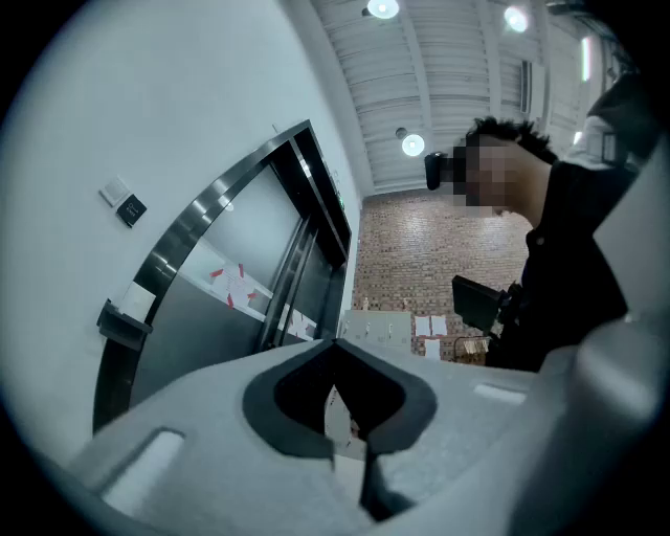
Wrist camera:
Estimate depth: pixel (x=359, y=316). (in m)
2.166 m
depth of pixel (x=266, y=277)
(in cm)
123.8 cm
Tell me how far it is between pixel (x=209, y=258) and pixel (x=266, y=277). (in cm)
49.9 cm
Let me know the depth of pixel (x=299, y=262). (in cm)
163.2 cm
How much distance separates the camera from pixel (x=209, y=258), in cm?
79.6 cm
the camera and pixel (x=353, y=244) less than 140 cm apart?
No
